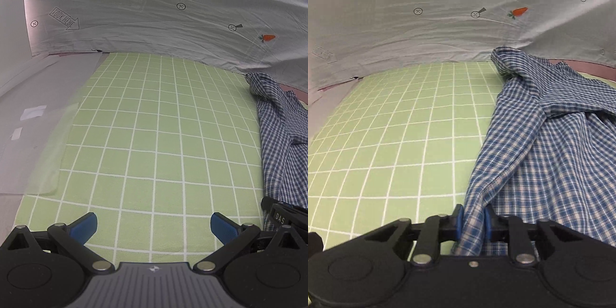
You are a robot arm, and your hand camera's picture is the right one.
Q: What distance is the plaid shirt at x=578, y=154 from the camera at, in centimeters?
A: 19.4 centimeters
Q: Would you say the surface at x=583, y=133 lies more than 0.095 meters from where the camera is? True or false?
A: true
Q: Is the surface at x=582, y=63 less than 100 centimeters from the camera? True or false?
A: true
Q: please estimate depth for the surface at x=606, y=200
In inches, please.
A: 5.7 inches
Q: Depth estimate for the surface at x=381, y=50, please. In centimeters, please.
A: 51.2 centimeters
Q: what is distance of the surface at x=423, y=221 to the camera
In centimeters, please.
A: 16.2 centimeters
